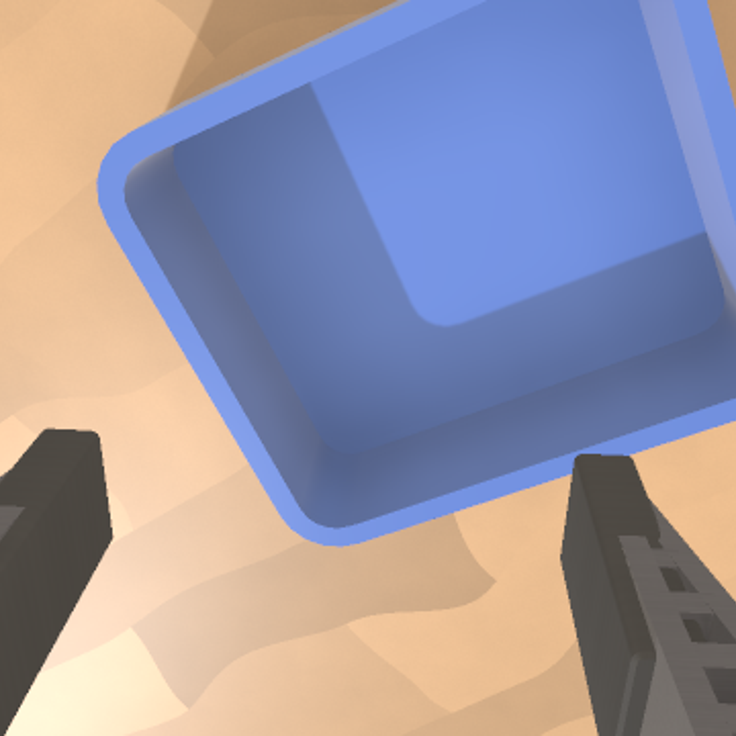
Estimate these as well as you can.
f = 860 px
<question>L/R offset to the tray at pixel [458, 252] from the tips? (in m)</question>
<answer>0.021 to the right</answer>
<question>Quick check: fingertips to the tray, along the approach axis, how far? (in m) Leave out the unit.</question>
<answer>0.128</answer>
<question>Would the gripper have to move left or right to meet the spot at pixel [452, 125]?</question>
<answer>right</answer>
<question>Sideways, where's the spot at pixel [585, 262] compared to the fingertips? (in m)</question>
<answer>0.057 to the right</answer>
